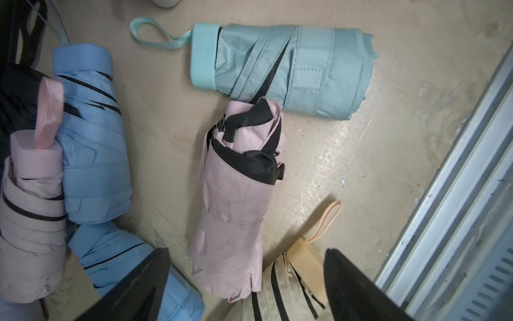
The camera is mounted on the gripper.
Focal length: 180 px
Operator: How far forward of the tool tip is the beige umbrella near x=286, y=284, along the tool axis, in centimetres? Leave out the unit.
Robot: 4.4
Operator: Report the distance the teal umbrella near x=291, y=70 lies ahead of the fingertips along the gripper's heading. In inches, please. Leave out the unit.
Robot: 4.0
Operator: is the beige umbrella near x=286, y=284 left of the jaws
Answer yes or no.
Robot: no
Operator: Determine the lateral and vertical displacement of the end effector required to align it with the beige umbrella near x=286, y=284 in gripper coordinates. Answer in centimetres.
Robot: right by 3.8, down by 10.0
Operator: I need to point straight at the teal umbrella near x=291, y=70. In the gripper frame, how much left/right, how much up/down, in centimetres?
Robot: right by 3.6, up by 8.0
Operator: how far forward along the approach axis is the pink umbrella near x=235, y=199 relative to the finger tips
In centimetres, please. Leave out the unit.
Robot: 4.8
